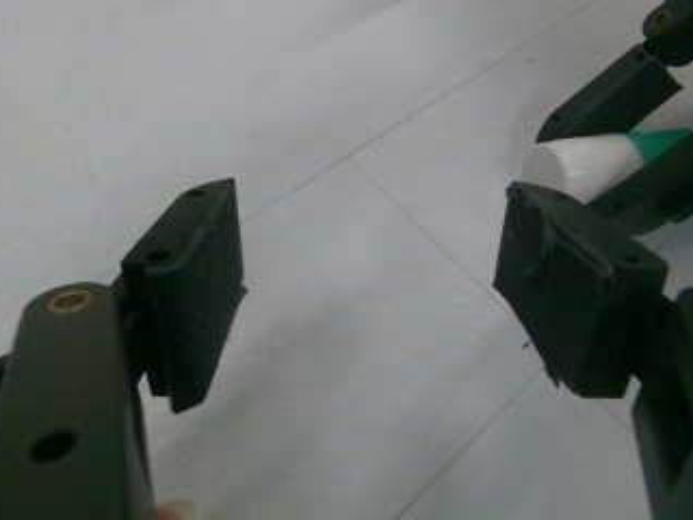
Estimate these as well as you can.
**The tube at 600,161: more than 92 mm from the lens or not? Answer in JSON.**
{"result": true}

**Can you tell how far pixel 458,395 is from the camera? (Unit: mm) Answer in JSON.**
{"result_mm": 128}

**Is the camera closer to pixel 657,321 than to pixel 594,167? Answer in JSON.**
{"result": true}

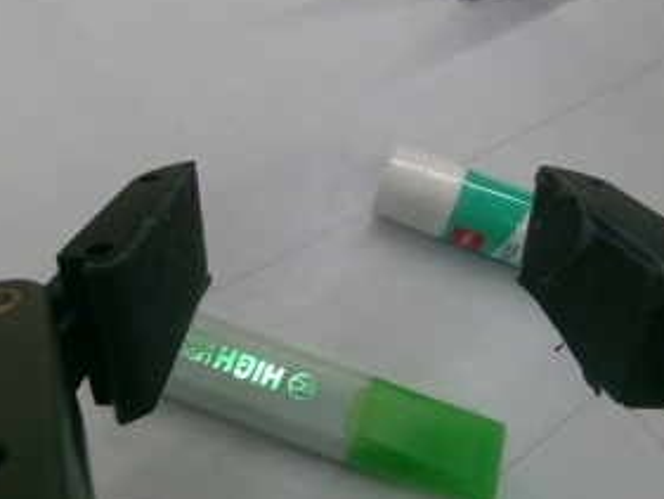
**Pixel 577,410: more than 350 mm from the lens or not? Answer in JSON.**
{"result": false}

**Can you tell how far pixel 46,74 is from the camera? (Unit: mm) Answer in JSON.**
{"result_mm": 210}

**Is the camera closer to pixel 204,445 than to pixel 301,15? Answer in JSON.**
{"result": true}

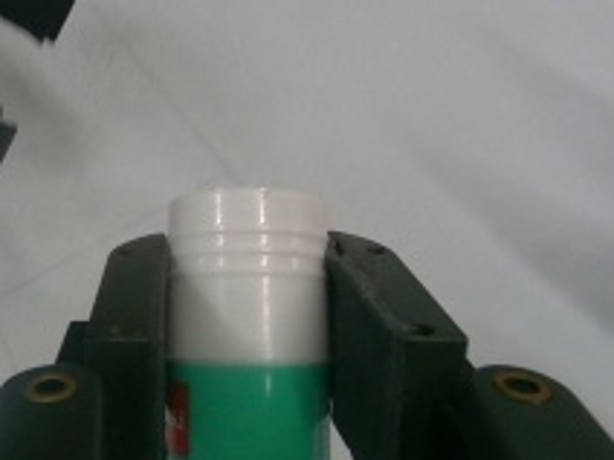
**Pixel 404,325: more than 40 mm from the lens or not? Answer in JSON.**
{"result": true}

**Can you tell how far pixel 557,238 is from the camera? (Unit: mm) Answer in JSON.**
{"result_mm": 205}

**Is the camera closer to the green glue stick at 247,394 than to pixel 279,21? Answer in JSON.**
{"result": true}

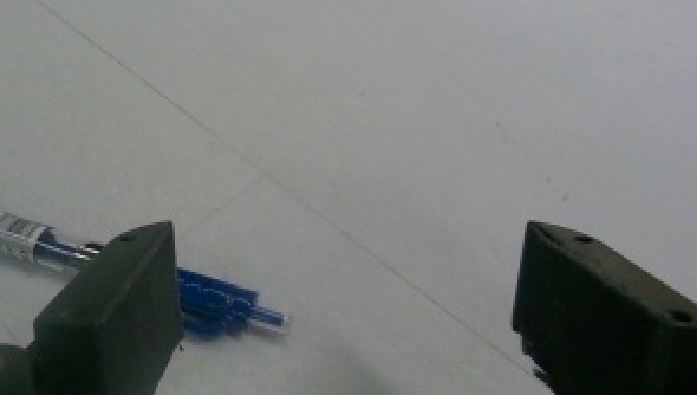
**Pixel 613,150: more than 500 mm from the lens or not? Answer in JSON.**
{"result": false}

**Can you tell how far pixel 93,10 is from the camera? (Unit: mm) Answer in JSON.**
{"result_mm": 231}

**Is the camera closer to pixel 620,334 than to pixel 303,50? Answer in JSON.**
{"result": true}

